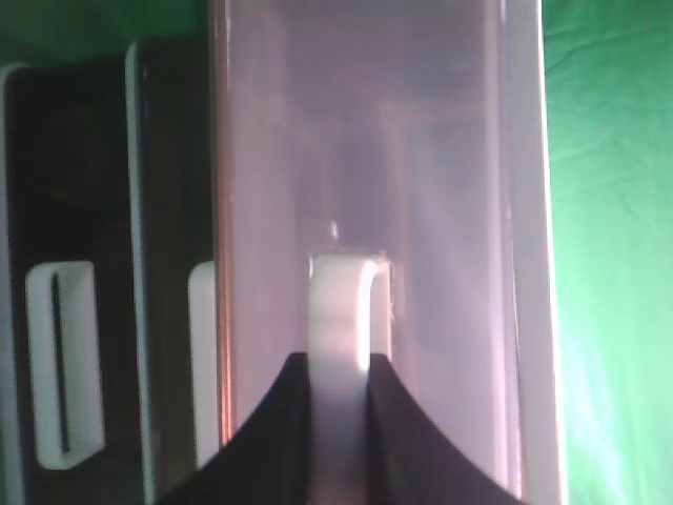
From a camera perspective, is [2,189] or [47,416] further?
[2,189]

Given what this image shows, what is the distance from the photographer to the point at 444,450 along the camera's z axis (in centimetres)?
7.7

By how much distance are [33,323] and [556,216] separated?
0.349 m

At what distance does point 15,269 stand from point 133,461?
0.123m

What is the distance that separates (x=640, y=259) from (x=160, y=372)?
1.105 ft

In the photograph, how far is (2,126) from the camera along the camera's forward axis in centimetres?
29.4

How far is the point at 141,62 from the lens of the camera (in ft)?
0.890

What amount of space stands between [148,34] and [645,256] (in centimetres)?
43.1

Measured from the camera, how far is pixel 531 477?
207 millimetres

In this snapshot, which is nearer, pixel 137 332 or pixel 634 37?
pixel 137 332

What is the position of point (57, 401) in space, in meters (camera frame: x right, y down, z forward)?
(-0.134, 0.080, 0.248)

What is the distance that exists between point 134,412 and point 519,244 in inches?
8.02

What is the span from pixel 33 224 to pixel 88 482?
0.140 metres

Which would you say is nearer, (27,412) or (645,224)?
(27,412)

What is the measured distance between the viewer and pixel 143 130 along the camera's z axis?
0.263 metres

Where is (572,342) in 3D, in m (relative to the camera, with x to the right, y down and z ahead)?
(0.172, 0.080, 0.383)

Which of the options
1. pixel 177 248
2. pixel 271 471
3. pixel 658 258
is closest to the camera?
pixel 271 471

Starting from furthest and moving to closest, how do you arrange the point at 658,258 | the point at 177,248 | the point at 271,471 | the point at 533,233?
the point at 658,258 > the point at 177,248 > the point at 533,233 > the point at 271,471

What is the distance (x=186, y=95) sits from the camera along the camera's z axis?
0.261m

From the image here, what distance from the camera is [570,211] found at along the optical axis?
0.394 meters

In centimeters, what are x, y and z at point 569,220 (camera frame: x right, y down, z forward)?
(17.5, -1.0, 39.4)

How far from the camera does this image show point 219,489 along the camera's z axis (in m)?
0.065

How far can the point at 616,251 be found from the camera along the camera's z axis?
38.4cm
